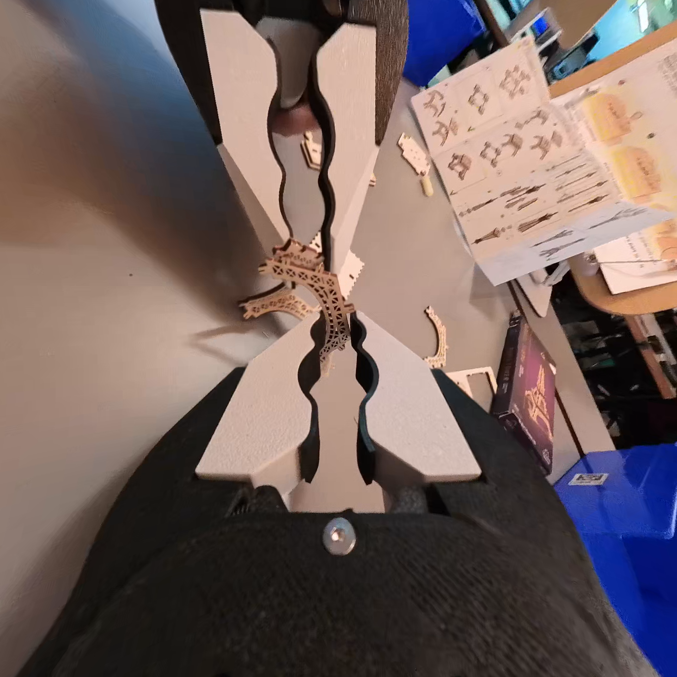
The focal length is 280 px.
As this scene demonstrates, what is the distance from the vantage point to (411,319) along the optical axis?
264 millimetres

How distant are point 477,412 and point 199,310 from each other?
140 millimetres

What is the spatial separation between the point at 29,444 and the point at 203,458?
0.089 metres

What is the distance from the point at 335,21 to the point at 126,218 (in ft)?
0.424

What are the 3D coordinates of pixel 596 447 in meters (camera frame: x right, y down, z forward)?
(0.406, 0.172, 0.448)

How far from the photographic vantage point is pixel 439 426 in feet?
0.243

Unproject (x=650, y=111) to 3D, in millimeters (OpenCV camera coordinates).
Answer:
(380, -277, 346)

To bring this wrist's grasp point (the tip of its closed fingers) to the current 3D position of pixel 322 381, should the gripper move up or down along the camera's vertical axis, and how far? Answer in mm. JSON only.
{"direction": "down", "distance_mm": 42}

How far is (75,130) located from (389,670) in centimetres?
22.9

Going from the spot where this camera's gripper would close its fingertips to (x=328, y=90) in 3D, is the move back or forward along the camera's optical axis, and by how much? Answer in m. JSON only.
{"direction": "back", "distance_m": 0.038}

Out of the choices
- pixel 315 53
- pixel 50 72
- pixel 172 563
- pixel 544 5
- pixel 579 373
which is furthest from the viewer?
pixel 544 5

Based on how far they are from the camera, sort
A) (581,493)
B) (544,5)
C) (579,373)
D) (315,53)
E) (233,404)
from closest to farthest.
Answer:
1. (233,404)
2. (315,53)
3. (581,493)
4. (579,373)
5. (544,5)

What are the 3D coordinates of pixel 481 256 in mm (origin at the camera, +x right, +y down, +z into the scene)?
(194, -111, 386)

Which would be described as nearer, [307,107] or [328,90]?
[328,90]

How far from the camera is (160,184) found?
0.161 metres

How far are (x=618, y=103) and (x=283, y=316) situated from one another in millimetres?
516

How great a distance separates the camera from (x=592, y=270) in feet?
1.130

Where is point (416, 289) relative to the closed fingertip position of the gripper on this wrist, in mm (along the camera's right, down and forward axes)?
(78, -34, 131)

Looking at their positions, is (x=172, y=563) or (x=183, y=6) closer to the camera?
(x=172, y=563)

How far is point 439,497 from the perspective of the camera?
0.060 metres

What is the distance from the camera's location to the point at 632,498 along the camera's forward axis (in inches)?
9.59

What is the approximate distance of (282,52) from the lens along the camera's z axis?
127 mm

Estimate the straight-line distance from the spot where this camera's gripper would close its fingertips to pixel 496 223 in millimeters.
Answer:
340

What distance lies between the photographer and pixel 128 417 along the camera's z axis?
0.121 metres

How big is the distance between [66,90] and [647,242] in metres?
0.533

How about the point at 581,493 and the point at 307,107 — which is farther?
the point at 581,493

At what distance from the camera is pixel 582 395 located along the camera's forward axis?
485 mm
